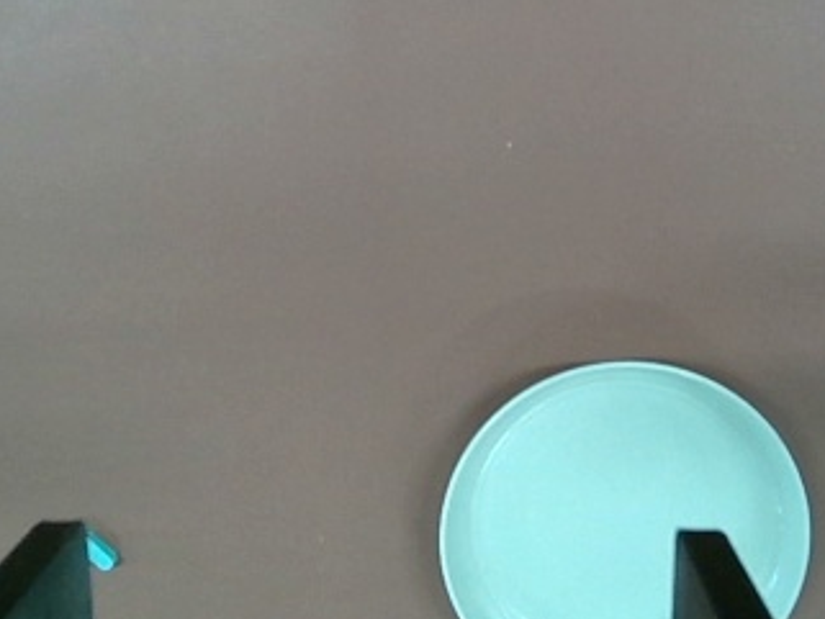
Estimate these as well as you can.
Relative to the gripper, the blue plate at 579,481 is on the right.
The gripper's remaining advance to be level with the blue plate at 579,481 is 14.6 inches.
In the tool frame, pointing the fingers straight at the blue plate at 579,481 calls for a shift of 3.3 inches right and 5.8 inches down.
